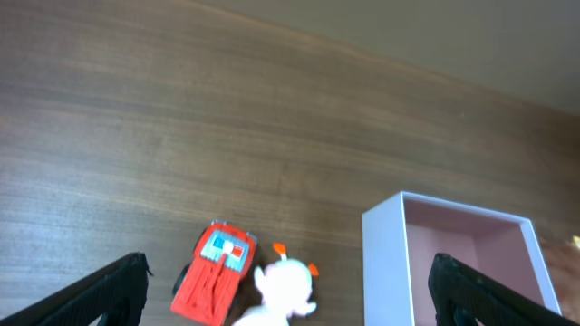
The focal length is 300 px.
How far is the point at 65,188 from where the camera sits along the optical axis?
1.054ft

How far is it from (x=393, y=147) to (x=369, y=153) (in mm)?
52

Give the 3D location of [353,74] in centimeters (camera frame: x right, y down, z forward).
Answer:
(11.5, -16.3, 53.6)

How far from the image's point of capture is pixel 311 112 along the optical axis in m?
0.468

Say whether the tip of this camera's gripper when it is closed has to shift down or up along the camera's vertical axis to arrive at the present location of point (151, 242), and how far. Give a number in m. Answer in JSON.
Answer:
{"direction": "down", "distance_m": 0.053}

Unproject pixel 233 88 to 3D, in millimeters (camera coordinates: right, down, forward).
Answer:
(-87, -115, 446)

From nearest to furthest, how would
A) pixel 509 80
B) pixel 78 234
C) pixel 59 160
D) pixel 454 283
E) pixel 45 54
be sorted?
pixel 454 283
pixel 78 234
pixel 59 160
pixel 45 54
pixel 509 80

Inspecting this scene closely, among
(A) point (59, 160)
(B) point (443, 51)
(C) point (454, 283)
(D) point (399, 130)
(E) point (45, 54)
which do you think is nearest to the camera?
(C) point (454, 283)

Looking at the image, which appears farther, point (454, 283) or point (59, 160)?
point (59, 160)

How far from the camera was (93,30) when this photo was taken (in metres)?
0.423

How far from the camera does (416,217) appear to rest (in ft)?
1.302

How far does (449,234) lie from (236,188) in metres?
0.320

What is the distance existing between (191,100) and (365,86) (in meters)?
0.302

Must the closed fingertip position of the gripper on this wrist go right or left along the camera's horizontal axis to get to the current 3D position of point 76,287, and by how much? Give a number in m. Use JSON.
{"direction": "left", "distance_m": 0.050}

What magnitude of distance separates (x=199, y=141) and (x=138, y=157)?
0.077 meters

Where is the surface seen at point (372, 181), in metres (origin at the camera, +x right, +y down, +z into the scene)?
(0.123, 0.027, 0.442)

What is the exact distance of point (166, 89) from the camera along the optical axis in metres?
0.413

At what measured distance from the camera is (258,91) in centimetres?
45.7

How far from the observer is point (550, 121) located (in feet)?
2.124

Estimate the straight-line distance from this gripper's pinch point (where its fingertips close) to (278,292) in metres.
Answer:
0.225

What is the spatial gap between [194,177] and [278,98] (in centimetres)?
18.3

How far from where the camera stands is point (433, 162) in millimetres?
494

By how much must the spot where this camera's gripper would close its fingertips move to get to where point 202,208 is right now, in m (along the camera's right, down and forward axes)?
(-0.105, 0.020, 0.258)

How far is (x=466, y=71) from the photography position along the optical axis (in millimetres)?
603

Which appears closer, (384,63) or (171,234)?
(171,234)

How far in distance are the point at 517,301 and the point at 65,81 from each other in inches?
19.02

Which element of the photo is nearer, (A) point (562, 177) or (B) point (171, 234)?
(B) point (171, 234)
